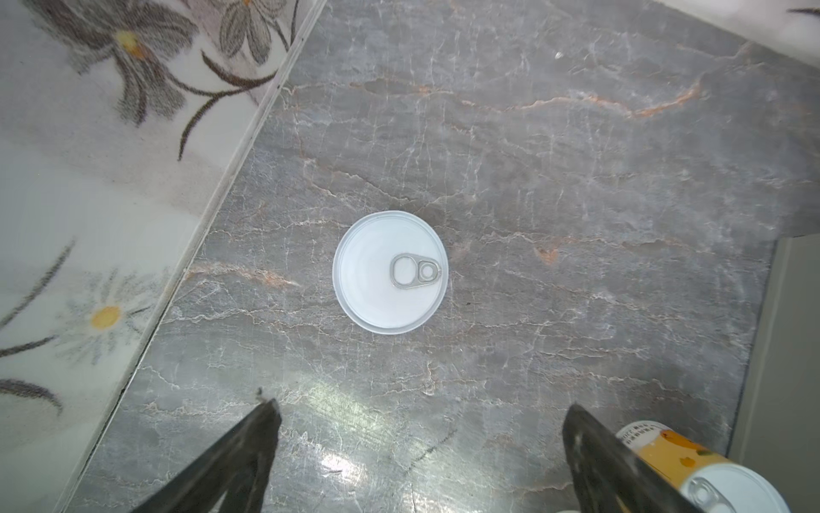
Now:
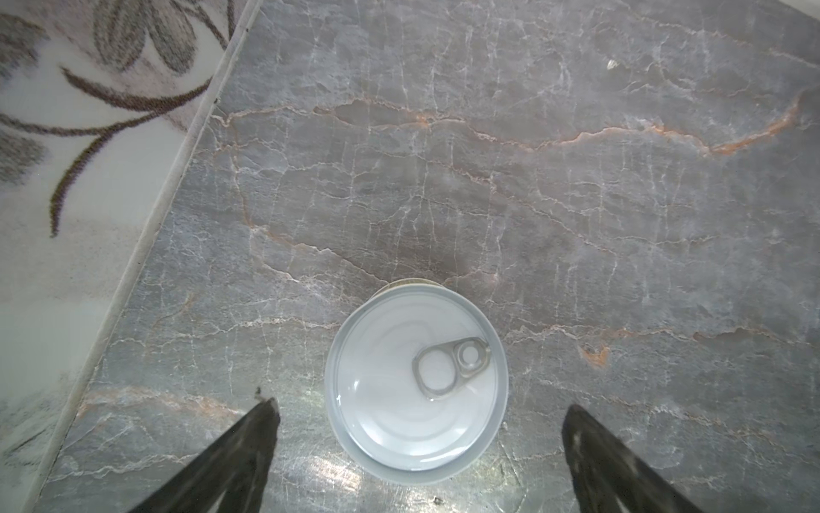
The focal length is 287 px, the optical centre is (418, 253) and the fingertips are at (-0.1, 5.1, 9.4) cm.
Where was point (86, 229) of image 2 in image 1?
[195, 160]
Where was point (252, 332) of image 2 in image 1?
[303, 229]
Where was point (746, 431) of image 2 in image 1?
[665, 315]
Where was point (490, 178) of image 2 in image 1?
[470, 130]
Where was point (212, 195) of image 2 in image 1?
[280, 138]
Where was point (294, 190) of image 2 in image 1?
[334, 136]
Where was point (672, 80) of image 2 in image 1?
[604, 66]
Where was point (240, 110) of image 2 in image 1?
[301, 84]
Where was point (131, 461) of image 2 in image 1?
[217, 312]
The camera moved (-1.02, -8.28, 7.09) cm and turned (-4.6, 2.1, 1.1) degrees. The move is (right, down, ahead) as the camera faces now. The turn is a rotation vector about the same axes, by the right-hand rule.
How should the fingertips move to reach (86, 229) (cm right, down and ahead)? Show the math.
In image 1: (195, 160)
Lens distortion: small, but non-square pixels can throw off triangulation
Estimated depth ≈ 17.8 cm
Right of the camera = (x − centre x) × depth / focal length = (86 − 418) × 17.8 / 287 = -20.6 cm
Down from the camera = (y − centre y) × depth / focal length = (229 − 253) × 17.8 / 287 = -1.5 cm
From the fingertips = (right, down, depth) − fingertips = (-20.6, -1.5, 17.8) − (-0.1, 5.1, 9.4) = (-20.5, -6.6, 8.4) cm
Would closing now pinch that exact spot? no
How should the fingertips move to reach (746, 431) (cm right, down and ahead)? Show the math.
In image 1: (665, 315)
Lens distortion: small
Corrected for the turn = (665, 315) rotated by (4.6, -2.1, -1.1) degrees = (645, 285)
Parallax in y = 285 − 431 = -146 px
Pixels from centre = 285 − 253 = 32 px
Depth = (focal length × move down − pixels from centre × move ahead) / parallax = (287 × (-8.28) − 32 × 7.09) / (-146) = (-2376.36 − 226.88) / (-146) = -2603.24 / (-146) = 17.8 cm
Right of the camera ≈ 20.4 cm
Down from the camera ≈ 10.3 cm
From the fingertips = (right, down, depth) − fingertips = (20.4, 10.3, 17.8) − (-0.1, 5.1, 9.4) = (20.5, 5.2, 8.4) cm
Would closing now pinch that exact spot? no
